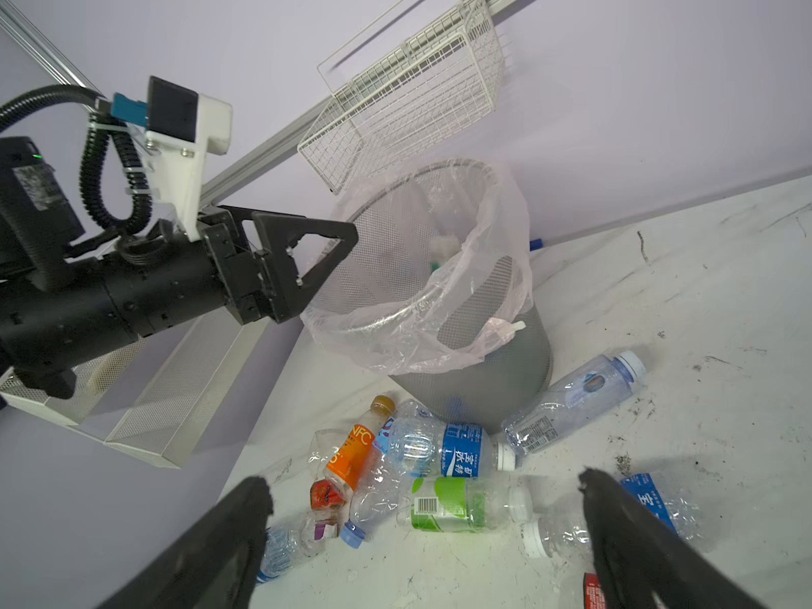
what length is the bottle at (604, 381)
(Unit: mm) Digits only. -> 181
